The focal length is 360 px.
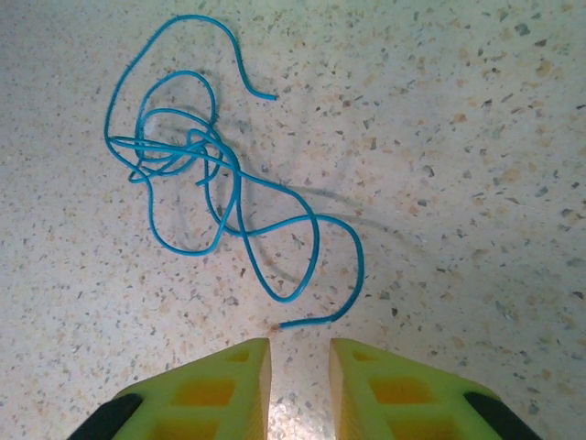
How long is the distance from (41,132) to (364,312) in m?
0.251

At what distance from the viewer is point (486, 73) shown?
0.370 feet

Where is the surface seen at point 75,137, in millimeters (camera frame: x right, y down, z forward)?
(-136, -53, 221)

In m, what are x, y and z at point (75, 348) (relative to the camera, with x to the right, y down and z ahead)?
(-0.110, 0.063, 0.178)

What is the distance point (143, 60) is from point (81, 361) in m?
0.165

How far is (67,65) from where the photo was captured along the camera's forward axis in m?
0.246

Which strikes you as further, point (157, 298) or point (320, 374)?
point (157, 298)

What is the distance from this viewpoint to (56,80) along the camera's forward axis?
249mm

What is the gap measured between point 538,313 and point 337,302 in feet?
0.186

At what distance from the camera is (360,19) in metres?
0.140

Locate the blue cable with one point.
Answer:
(197,141)

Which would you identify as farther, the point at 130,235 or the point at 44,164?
the point at 44,164

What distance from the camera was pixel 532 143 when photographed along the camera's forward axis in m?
0.103

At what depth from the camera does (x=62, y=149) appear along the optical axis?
0.738ft

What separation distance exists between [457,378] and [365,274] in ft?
0.167

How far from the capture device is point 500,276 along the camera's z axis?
0.099m

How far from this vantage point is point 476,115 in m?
0.112

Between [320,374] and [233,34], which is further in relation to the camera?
[233,34]
